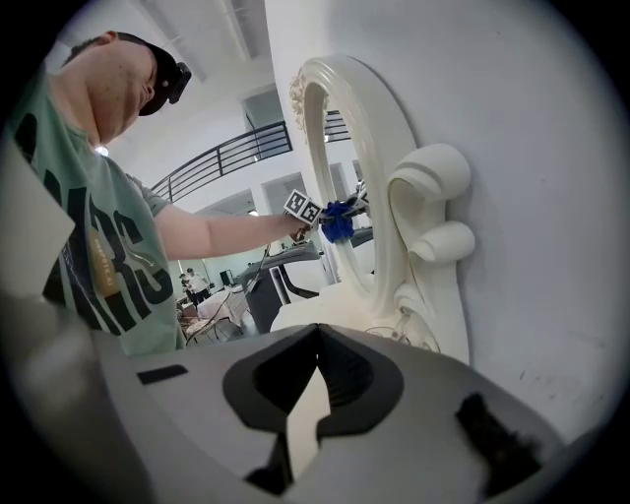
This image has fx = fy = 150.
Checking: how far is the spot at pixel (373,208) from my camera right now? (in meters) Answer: 0.151
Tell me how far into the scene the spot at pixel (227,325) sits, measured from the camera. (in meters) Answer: 2.232
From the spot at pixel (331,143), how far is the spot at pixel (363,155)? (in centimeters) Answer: 335.6
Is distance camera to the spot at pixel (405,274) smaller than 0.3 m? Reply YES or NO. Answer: YES
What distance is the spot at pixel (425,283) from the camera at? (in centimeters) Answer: 11.6
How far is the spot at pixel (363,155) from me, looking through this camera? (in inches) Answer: 5.2
